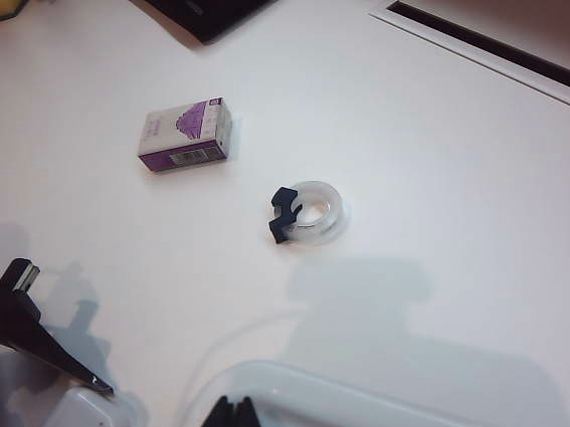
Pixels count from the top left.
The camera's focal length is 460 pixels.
### Where in the image can you see the purple-and-white box?
x=185, y=136

